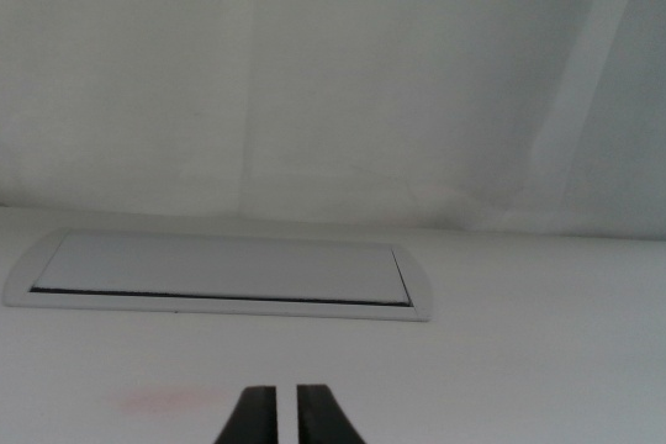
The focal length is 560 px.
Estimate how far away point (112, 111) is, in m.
0.51
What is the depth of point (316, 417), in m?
0.10
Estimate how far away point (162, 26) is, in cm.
46.9
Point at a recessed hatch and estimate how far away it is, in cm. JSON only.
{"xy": [114, 270], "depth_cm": 46.0}
